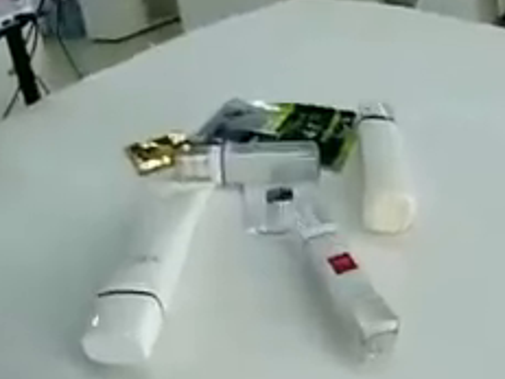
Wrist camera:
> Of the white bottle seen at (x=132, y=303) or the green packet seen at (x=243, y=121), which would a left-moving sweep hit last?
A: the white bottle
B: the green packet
A
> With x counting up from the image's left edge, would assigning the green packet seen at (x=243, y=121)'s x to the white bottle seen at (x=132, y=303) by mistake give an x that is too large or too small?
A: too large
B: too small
A
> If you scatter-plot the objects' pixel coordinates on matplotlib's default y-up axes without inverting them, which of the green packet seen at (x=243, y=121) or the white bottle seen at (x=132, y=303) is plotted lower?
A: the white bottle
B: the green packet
B
